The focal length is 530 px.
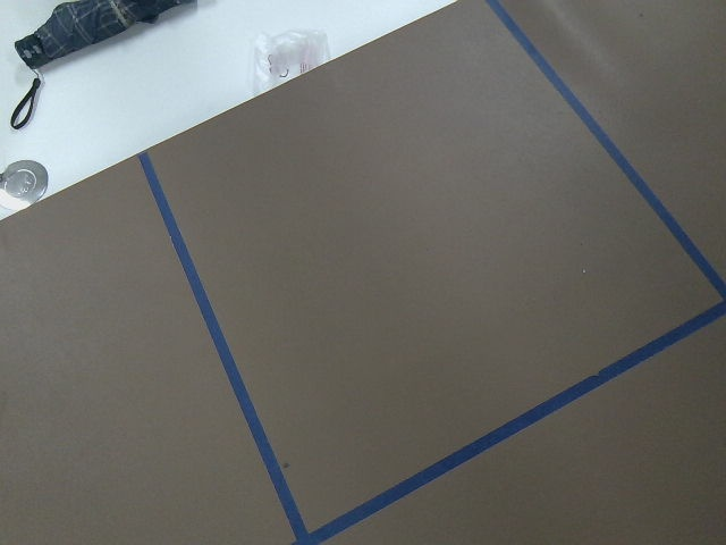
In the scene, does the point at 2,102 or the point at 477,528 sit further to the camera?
the point at 2,102

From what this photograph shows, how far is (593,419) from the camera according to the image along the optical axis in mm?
426

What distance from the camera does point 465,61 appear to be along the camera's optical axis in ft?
1.784

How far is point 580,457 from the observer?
1.370ft

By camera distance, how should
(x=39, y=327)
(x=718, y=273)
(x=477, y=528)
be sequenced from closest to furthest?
1. (x=477, y=528)
2. (x=718, y=273)
3. (x=39, y=327)

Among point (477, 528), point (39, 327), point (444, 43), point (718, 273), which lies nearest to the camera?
point (477, 528)

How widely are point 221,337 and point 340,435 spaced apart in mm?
138

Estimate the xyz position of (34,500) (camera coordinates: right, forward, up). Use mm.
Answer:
(-278, 443, -191)

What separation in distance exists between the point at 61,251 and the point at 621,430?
1.742 feet

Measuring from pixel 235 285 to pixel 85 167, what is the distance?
0.325m

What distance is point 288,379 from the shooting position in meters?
0.457

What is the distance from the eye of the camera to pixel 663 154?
0.493m

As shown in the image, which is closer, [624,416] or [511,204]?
[624,416]

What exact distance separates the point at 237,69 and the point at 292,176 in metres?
0.263

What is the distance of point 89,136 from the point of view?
67.8cm

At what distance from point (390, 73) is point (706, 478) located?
18.08 inches

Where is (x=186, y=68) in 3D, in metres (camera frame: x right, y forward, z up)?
(-0.235, 0.700, 0.274)

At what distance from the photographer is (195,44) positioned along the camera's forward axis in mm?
712

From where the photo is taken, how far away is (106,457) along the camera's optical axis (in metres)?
0.449

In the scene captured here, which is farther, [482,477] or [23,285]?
[23,285]

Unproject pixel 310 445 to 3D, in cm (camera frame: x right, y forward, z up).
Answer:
(-4.4, 43.8, -14.2)

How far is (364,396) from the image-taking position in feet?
1.466

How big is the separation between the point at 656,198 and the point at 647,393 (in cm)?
17.8
